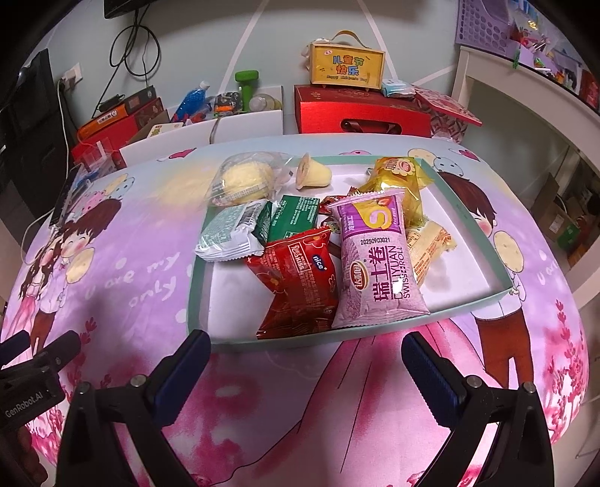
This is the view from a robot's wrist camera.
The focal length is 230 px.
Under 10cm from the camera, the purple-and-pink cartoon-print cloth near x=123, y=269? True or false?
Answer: False
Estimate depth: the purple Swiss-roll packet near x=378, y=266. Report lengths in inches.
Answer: 5.5in
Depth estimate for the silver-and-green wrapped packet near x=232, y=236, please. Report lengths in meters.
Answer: 0.162m
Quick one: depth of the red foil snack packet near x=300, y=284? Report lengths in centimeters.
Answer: 15.1cm
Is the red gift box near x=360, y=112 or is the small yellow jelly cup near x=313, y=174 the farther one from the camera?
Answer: The red gift box
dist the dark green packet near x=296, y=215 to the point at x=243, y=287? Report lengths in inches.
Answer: 3.3in
